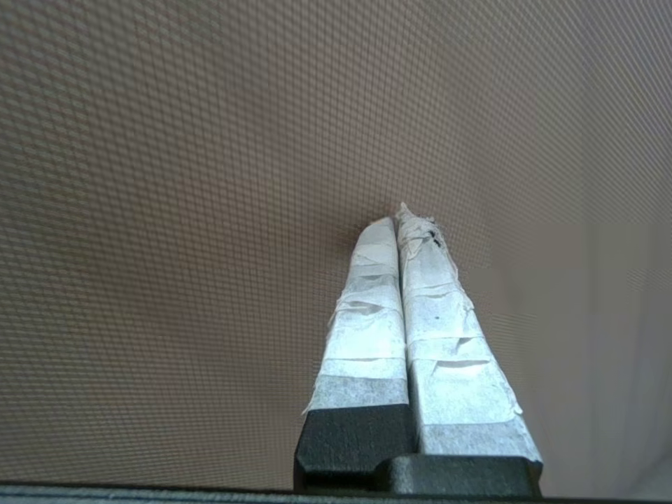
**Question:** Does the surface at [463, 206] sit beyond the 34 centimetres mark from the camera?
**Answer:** No

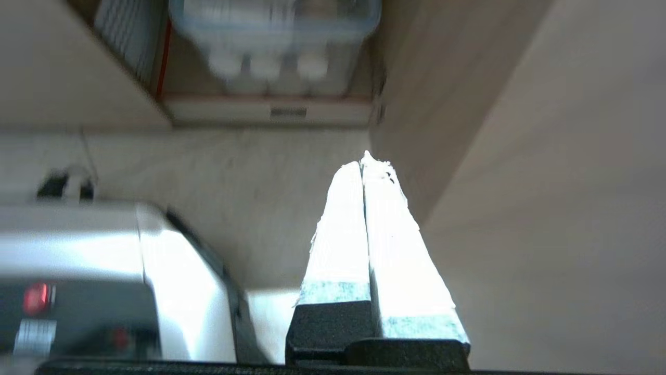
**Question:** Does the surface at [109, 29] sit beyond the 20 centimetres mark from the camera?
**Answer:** Yes

